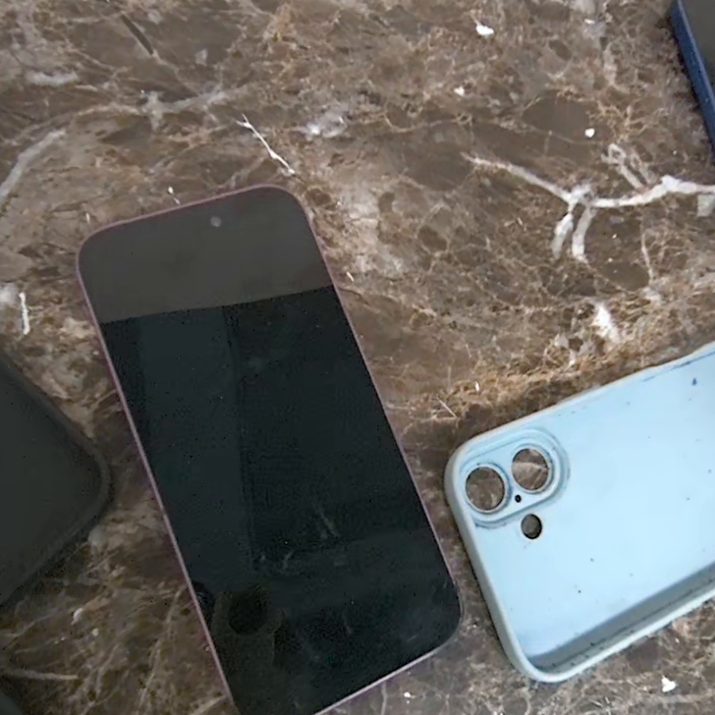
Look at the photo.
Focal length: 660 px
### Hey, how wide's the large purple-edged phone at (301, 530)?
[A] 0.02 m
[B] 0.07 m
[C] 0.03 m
B

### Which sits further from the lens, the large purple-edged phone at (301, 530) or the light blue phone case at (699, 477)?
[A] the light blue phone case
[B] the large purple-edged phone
A

